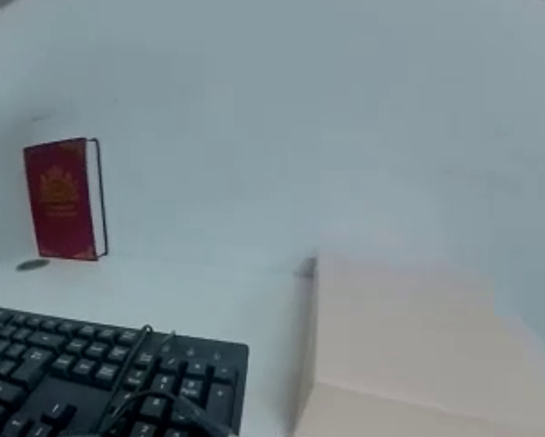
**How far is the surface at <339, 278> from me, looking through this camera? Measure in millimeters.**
309 mm

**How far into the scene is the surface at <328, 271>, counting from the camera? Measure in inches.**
12.9 in

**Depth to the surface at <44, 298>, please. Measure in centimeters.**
28.3 cm

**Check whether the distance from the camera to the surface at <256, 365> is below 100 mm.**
nope

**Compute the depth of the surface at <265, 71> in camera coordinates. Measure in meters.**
0.419 m

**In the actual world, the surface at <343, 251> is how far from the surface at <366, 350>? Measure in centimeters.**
29.0 cm

